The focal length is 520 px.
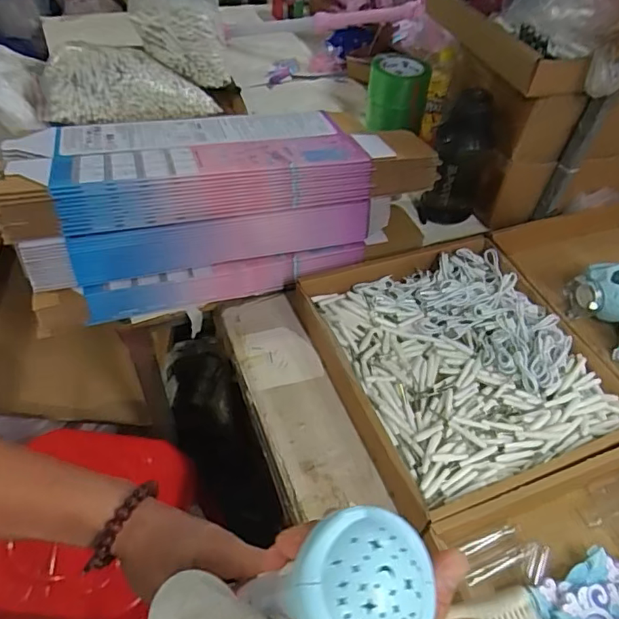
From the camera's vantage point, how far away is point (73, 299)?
717 millimetres

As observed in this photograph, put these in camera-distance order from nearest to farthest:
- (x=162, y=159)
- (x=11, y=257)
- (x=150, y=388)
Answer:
1. (x=162, y=159)
2. (x=150, y=388)
3. (x=11, y=257)

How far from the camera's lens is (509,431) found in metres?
0.660

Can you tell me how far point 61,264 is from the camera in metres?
0.680

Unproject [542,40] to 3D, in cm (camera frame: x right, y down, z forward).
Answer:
(32.7, -37.8, 71.7)

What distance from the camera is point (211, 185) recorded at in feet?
2.234

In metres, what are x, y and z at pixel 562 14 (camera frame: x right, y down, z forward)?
(0.354, -0.411, 0.711)

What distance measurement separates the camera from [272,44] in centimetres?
142.9

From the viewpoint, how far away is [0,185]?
2.066ft

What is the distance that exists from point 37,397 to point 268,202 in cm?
74.4

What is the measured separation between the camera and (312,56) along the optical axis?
4.750 feet

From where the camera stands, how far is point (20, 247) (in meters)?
0.649

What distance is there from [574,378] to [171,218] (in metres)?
0.586

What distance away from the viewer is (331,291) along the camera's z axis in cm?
79.5

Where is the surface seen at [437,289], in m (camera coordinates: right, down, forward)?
(0.200, -0.032, 0.808)

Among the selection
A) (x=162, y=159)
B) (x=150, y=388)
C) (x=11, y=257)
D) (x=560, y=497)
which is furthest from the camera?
(x=11, y=257)

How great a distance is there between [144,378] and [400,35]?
952 mm

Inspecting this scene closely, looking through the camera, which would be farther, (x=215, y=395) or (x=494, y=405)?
(x=215, y=395)

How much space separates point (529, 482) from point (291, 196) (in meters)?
0.468

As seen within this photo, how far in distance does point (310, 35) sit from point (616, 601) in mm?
1402

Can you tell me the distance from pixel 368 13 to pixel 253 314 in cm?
93.1

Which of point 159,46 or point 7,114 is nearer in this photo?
point 7,114

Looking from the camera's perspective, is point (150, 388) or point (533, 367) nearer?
point (533, 367)
